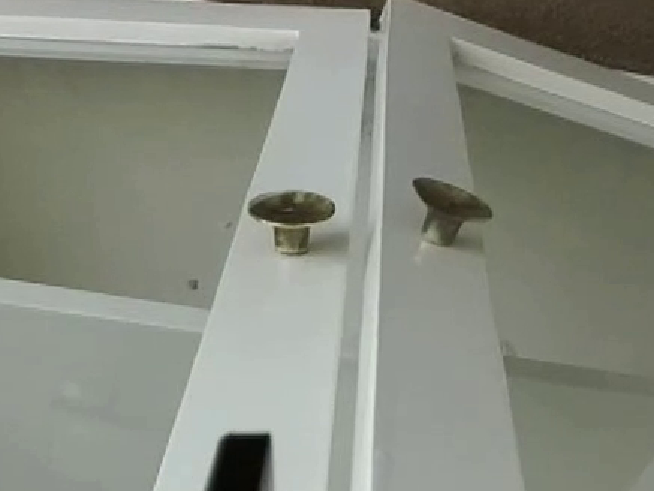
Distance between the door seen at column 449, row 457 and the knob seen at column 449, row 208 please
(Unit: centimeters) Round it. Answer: 15 centimetres
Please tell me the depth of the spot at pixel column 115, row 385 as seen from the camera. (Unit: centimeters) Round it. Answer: 62 centimetres
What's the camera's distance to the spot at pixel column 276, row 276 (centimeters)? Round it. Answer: 46 centimetres
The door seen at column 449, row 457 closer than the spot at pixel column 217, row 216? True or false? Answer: true
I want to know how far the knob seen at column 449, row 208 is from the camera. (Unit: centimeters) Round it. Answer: 48 centimetres
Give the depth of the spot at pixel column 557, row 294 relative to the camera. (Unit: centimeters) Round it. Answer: 104 centimetres
